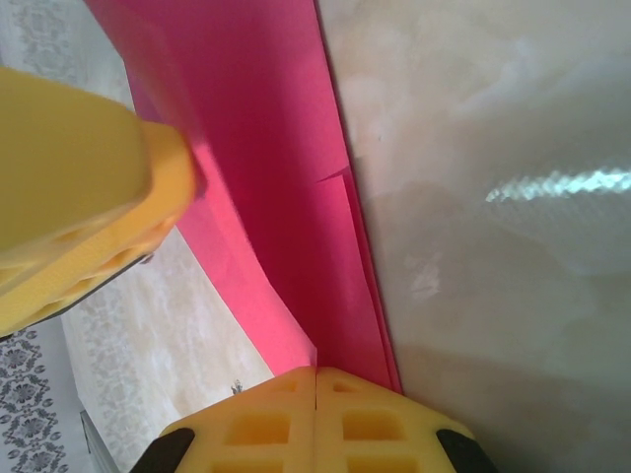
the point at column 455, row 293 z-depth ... 65 millimetres
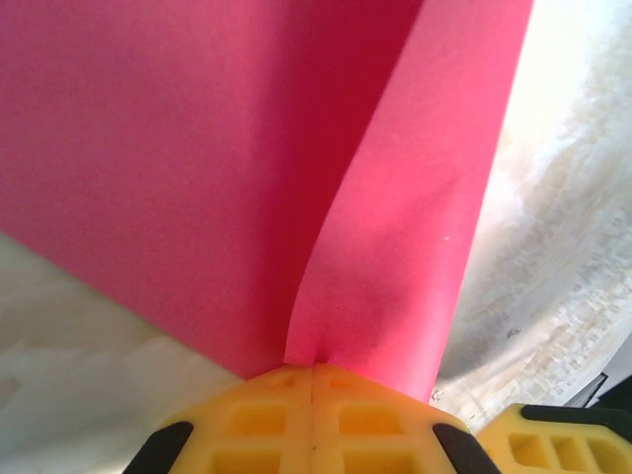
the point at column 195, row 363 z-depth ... 75 millimetres
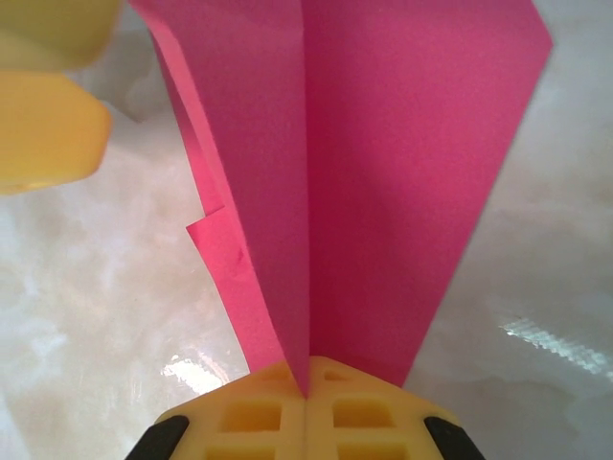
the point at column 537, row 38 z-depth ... 86 millimetres
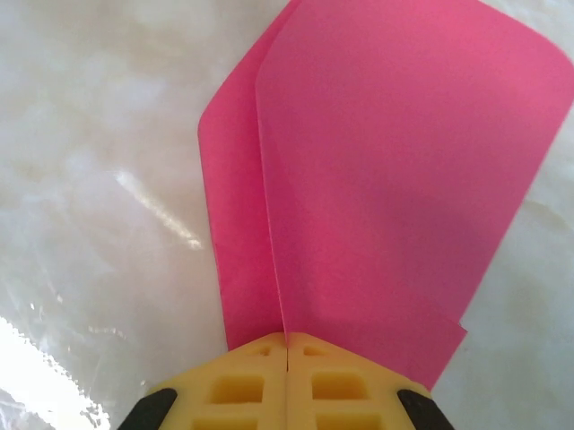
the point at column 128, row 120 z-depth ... 98 millimetres
